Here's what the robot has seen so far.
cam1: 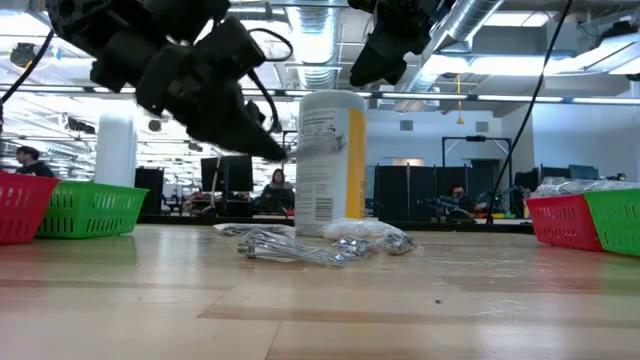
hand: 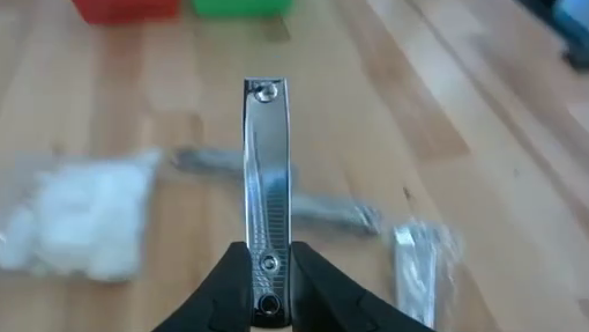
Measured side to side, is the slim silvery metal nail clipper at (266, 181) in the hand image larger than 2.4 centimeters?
nope
